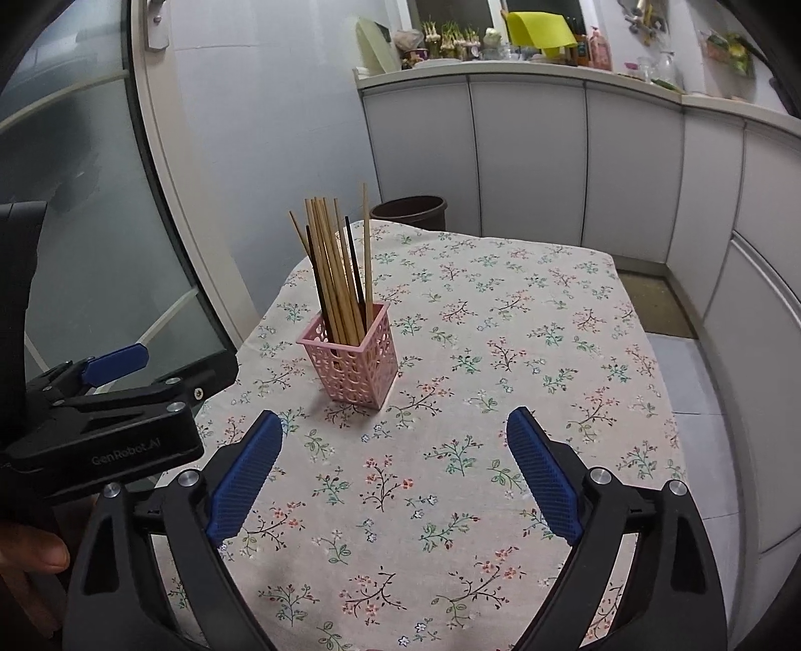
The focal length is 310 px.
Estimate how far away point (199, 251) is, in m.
0.377
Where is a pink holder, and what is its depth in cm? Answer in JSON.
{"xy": [354, 374], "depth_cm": 31.4}
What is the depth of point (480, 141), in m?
0.890
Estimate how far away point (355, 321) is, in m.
0.336
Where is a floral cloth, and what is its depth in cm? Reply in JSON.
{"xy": [393, 527], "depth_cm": 23.6}
